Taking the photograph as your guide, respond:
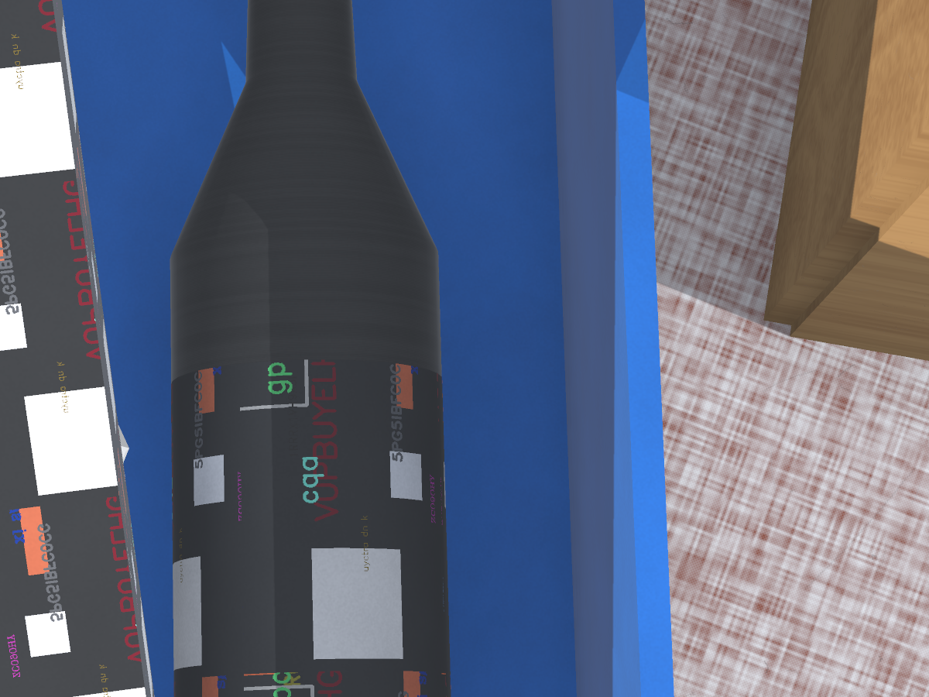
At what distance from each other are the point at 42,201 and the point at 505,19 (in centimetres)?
30.2

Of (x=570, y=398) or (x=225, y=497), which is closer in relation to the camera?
(x=225, y=497)

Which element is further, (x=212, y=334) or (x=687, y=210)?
(x=687, y=210)

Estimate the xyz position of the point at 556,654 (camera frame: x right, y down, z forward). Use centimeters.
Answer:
(2.7, 8.9, 77.3)

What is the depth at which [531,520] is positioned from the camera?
780 mm

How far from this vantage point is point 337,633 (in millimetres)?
696

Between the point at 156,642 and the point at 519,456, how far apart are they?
119 mm

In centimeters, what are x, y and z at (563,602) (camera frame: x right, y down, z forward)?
(2.9, 7.4, 77.6)

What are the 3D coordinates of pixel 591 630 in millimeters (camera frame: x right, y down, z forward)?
(35, 77, 723)

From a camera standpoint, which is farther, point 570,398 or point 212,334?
point 570,398

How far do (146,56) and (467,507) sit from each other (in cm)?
16.7

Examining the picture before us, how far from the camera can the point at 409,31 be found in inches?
31.66

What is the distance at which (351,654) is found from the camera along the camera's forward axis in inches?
27.42

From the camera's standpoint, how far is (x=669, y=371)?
79.3 cm

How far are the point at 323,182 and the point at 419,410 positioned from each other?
0.221 ft

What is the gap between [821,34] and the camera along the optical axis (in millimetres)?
779

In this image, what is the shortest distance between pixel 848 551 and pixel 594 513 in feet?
0.37

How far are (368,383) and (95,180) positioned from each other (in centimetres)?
13.1

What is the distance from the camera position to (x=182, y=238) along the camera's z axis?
737 millimetres

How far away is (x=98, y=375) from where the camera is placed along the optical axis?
0.54 metres

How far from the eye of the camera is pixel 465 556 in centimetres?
77.7
